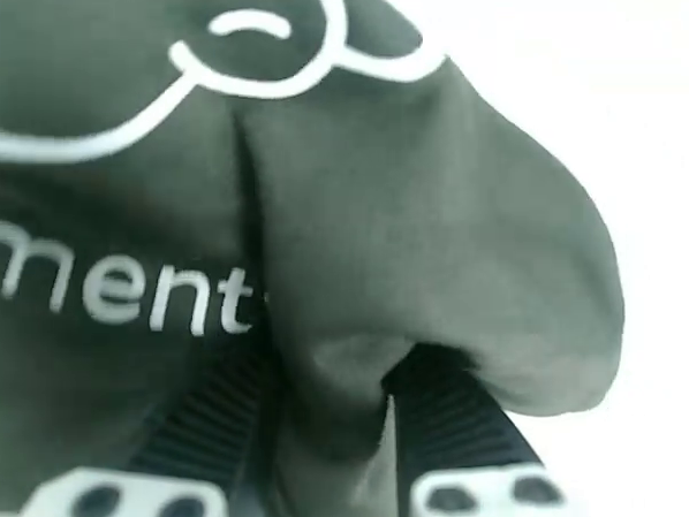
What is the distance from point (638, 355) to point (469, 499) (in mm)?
106

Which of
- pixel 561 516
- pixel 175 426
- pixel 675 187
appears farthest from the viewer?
pixel 675 187

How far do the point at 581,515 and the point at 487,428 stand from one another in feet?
0.078

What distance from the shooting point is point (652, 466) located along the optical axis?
0.591 ft

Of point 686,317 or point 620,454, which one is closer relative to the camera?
point 686,317

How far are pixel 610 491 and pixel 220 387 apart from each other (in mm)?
160

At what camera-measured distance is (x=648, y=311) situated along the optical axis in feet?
0.472

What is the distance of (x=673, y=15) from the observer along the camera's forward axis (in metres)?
0.104

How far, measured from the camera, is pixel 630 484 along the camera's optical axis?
0.185 m

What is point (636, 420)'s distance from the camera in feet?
0.550

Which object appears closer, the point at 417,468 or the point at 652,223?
the point at 417,468

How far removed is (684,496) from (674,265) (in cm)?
11.0

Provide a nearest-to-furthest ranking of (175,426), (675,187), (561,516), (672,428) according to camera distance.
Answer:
(561,516), (175,426), (675,187), (672,428)

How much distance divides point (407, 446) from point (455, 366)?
1.10 inches

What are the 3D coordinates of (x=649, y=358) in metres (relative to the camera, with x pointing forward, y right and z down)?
(0.153, 0.091, 0.030)

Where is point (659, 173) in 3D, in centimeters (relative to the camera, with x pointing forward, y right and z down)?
(12.2, 7.5, -2.0)

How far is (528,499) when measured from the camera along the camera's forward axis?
0.243 ft

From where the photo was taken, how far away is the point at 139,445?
0.287ft

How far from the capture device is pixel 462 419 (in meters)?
0.095

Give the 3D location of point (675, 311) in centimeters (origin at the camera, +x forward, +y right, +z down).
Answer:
(14.4, 9.3, 1.5)

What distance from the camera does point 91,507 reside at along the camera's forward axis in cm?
7.2

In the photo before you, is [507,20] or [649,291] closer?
[507,20]
